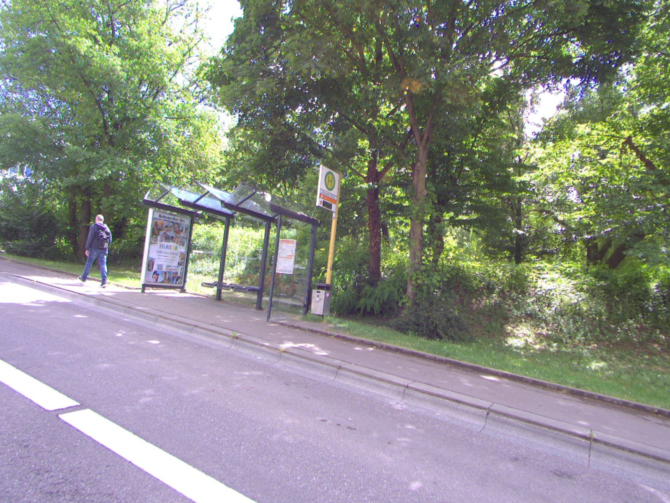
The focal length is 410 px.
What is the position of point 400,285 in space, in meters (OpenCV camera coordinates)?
(2.00, 0.99, 12.57)

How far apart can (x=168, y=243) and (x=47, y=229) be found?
11.0m

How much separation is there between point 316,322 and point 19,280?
310 inches

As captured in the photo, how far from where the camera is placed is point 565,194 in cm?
2176

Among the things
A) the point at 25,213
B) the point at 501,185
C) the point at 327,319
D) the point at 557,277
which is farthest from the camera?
the point at 25,213

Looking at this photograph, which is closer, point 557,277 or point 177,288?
point 177,288

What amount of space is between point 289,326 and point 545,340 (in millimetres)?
6458

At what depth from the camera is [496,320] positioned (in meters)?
11.2

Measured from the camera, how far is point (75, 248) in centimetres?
2038

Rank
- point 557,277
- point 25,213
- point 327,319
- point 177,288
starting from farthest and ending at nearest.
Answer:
point 25,213 → point 557,277 → point 177,288 → point 327,319

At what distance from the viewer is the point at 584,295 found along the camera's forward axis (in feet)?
38.5

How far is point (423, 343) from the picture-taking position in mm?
7977

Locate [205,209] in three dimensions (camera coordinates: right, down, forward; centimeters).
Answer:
(-339, -105, 1102)

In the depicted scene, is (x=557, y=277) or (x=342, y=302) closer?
(x=342, y=302)

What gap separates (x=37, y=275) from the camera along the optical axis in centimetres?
1236

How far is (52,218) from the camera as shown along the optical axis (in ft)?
64.3

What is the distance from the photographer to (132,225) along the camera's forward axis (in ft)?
71.2

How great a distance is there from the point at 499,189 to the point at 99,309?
1050 cm

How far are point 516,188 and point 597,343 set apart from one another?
4.36 meters

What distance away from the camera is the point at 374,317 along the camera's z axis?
39.6ft

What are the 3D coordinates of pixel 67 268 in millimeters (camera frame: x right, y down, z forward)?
(-9925, 600, 15622)

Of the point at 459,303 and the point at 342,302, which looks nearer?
the point at 342,302

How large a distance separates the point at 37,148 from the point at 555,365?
15510 millimetres
